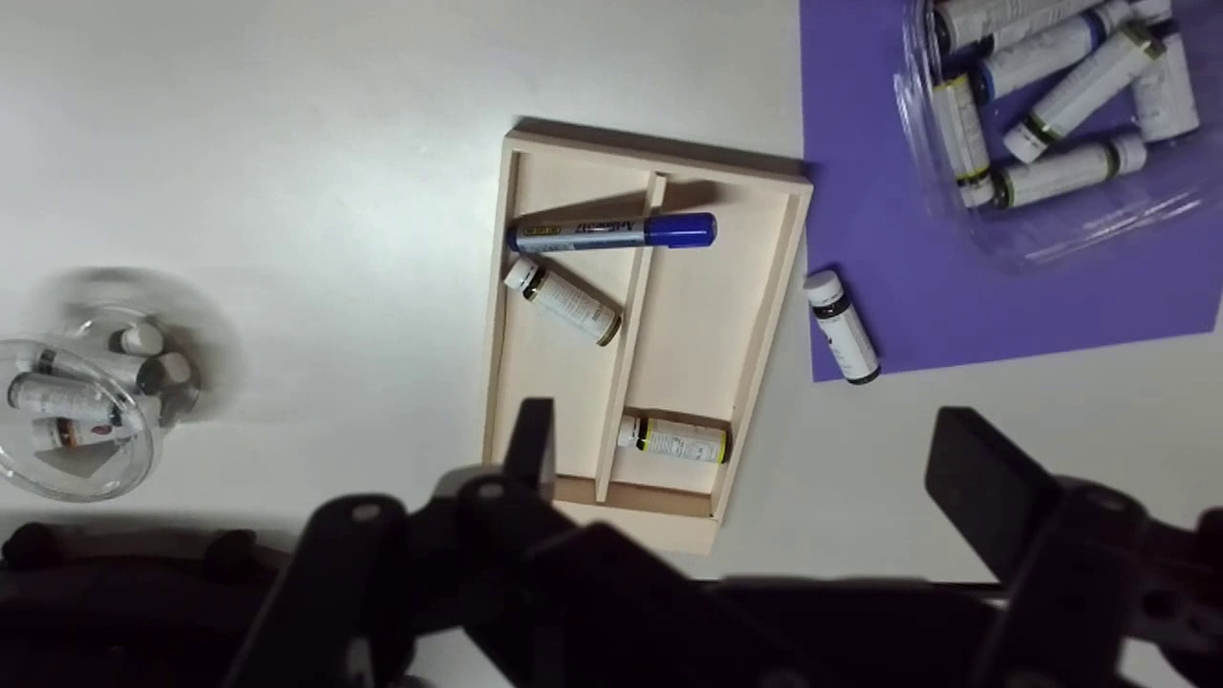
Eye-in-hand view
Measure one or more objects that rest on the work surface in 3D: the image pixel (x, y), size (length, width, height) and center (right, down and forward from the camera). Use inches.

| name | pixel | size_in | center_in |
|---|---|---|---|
| clear plastic cup | [86, 327] | [4.0, 2.0, 1.3] | [-13.0, 0.4, 18.9] |

